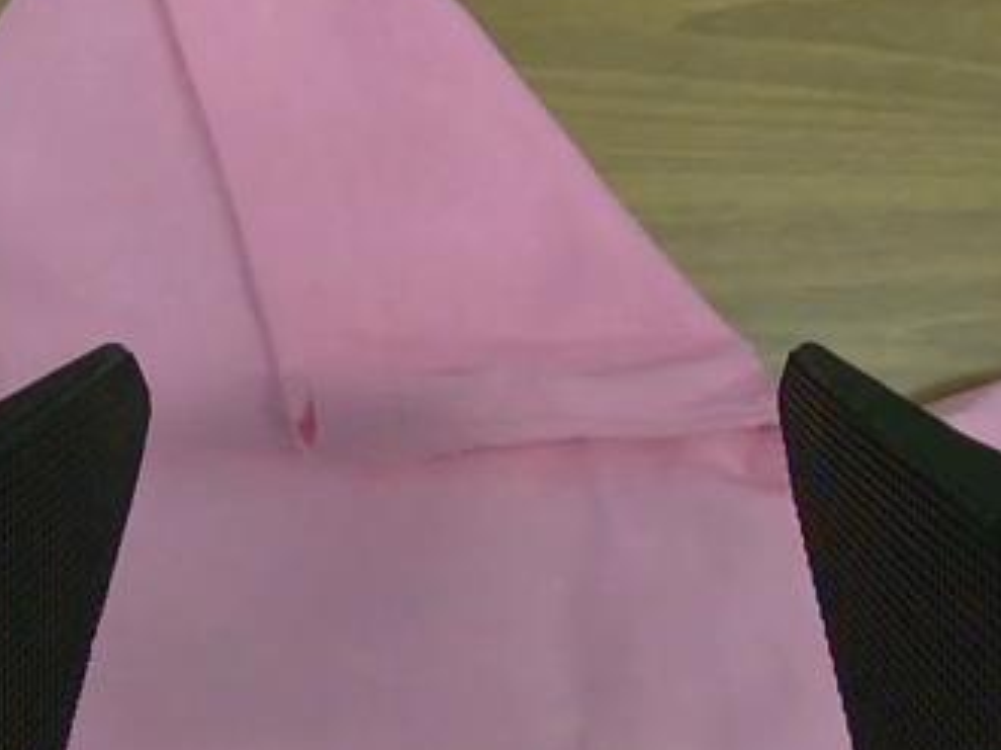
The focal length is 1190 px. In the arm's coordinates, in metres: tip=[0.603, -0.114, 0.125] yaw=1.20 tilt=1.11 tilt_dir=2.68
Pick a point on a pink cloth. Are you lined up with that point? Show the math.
Pink cloth: at (459, 660)
Going straight down, the gripper lands at: (391, 419)
Gap right in the image ≈ 0.014 m
Gap up in the image ≈ -0.047 m
Image right, in the arm's axes = (cos(yaw), sin(yaw)) = (cos(1.20), sin(1.20)) = (0.362, 0.932)
Image up, in the arm's axes = (-sin(yaw), cos(yaw)) = (-0.932, 0.362)
Move = gap right × image right + gap up × image up = 0.014 × (0.362, 0.932) + (-0.047) × (-0.932, 0.362) = (0.049, -0.004) m
New position = tip + move = (0.603, -0.114) + (0.049, -0.004) = (0.652, -0.118) m
Length of the move = √(0.049² + (-0.004)²) = 0.049 m
Lined up (within 0.02 m)? 0.049 ≥ 0.02, so no
